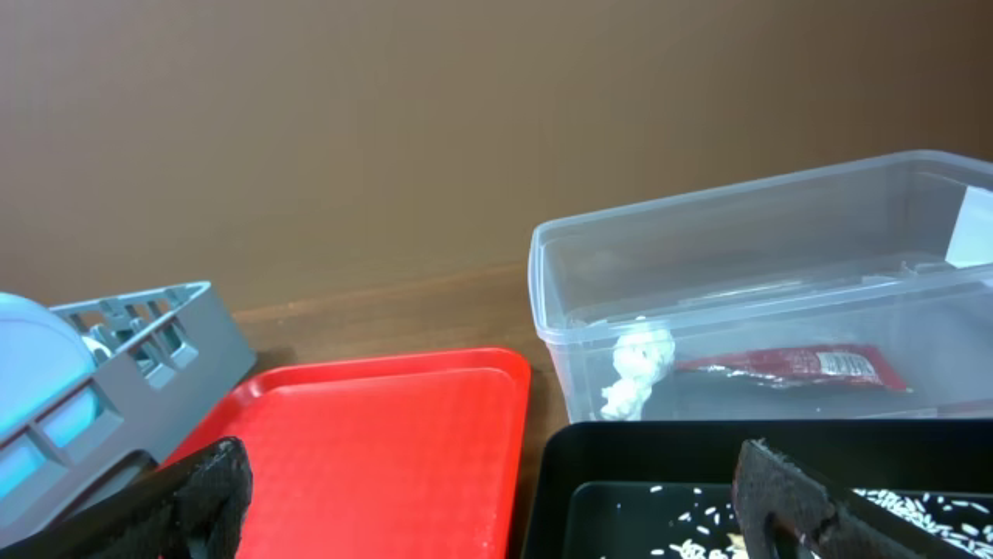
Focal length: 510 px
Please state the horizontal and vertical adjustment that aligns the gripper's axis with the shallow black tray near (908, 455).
21 cm right; 12 cm down
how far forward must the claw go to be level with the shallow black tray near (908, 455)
about 12 cm
